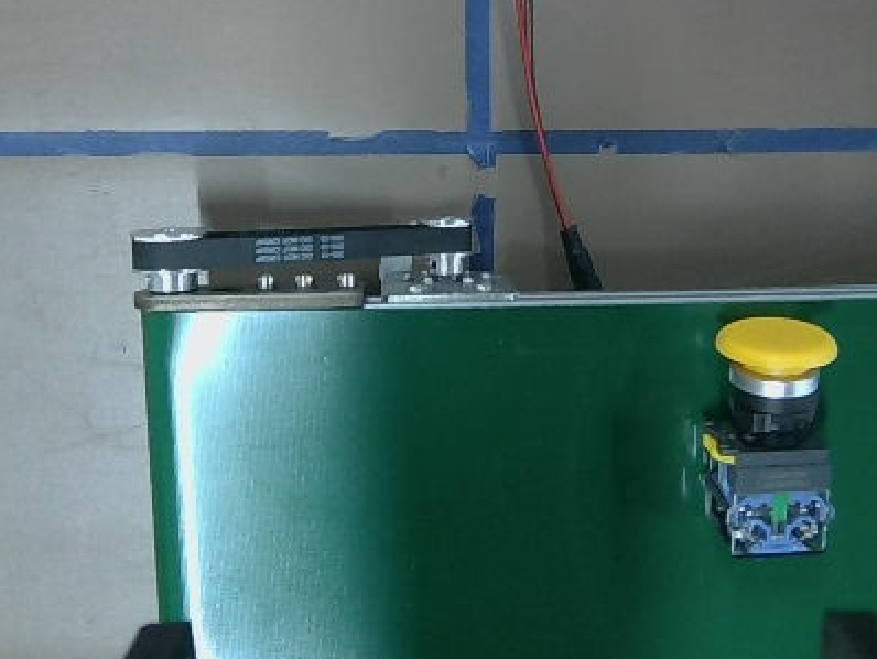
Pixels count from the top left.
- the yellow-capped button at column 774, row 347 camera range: 34.4 centimeters
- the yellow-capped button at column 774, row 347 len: 4.0 centimeters
